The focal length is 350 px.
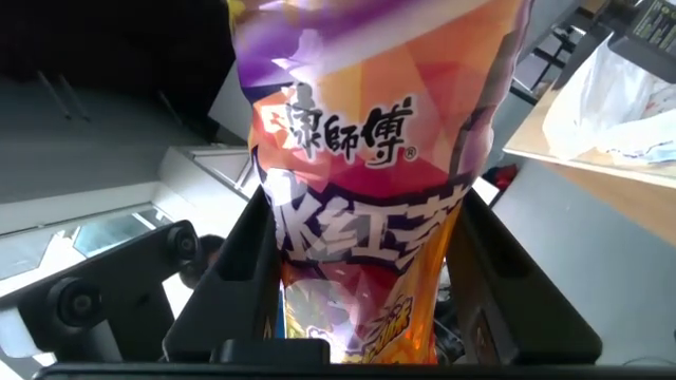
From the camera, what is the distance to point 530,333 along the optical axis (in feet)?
0.222

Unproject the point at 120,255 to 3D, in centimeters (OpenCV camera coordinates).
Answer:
(-11.1, 3.4, 17.4)

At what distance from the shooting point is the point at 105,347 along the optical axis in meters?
0.164

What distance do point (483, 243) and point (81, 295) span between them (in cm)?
16.5

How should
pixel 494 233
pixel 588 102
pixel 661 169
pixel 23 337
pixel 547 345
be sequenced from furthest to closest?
1. pixel 588 102
2. pixel 661 169
3. pixel 23 337
4. pixel 494 233
5. pixel 547 345

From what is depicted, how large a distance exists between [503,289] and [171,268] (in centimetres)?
18.5

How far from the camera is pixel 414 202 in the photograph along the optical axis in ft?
0.253

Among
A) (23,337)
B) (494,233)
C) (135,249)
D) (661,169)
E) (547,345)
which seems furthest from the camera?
(661,169)

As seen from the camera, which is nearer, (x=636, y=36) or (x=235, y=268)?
(x=235, y=268)

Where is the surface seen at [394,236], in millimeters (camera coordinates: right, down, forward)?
(13, 11, 82)

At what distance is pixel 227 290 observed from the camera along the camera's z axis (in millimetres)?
78

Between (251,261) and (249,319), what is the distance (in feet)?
0.064

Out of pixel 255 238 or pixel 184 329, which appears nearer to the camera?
pixel 184 329

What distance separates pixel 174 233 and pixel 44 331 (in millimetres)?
77

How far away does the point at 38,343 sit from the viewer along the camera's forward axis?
0.134 meters

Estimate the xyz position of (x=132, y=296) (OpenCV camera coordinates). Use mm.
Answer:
(-107, 55, 177)

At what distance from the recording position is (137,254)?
183mm

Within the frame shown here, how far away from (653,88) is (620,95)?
0.056 metres

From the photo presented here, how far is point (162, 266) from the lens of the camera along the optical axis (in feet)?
0.644

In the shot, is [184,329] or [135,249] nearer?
[184,329]

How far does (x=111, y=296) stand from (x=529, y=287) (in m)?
0.179

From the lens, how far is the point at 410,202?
0.252 feet

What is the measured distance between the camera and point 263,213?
99 millimetres
